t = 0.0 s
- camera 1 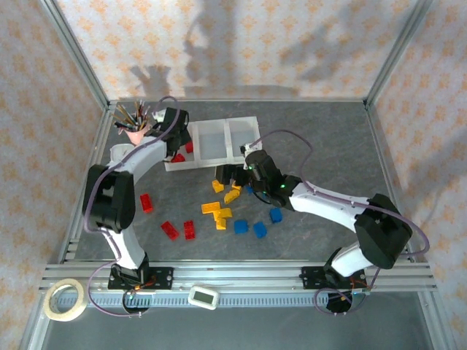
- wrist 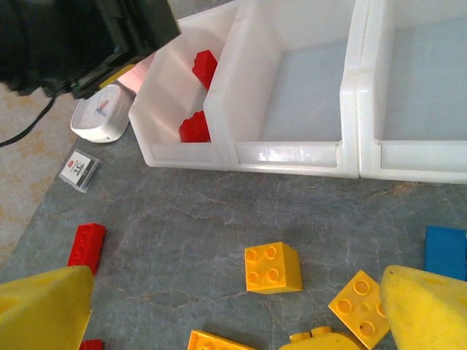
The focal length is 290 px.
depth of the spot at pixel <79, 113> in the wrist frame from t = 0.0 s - 467 mm
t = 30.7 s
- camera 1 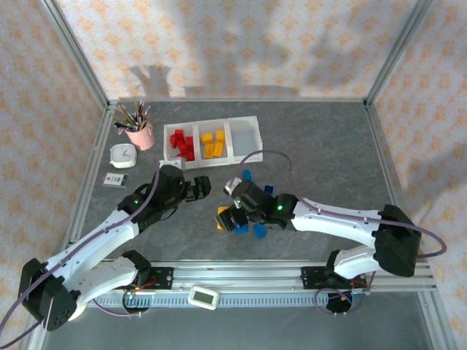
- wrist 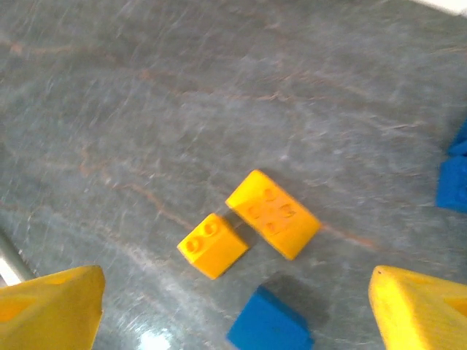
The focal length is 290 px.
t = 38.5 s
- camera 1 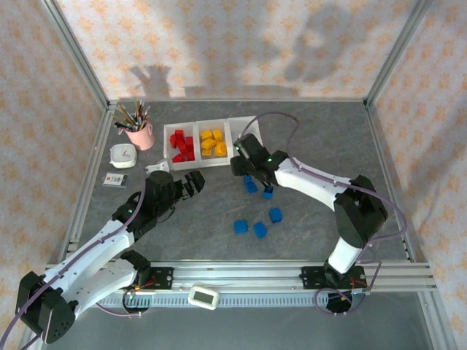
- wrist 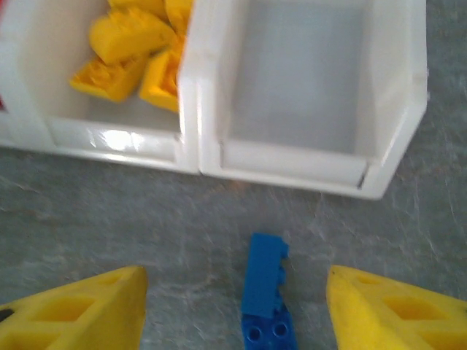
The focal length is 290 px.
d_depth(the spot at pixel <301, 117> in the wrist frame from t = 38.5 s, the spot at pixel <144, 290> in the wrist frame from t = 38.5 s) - 136 mm
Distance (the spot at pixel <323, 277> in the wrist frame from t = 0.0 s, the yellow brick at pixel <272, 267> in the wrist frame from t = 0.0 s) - 48 mm
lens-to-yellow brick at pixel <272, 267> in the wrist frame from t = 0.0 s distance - 208 mm
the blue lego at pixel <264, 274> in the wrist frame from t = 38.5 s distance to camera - 174 mm
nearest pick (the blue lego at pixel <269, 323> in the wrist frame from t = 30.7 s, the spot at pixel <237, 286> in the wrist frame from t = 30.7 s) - the blue lego at pixel <269, 323> in the wrist frame from t = 30.7 s
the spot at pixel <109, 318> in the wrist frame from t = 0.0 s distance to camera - 315 mm
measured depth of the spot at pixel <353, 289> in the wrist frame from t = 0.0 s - 176 mm
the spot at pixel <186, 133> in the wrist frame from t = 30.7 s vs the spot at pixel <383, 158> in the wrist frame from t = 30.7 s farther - the spot at pixel <186, 133> in the wrist frame from t = 30.7 s
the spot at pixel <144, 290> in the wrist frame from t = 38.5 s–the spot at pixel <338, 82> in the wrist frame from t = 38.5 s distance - 212 mm
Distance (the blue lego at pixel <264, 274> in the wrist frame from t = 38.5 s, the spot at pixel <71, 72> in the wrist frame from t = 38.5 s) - 202 mm
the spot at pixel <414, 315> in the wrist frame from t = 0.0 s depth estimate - 77 mm
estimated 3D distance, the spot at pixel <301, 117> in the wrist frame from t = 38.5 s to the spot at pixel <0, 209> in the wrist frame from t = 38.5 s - 255 mm
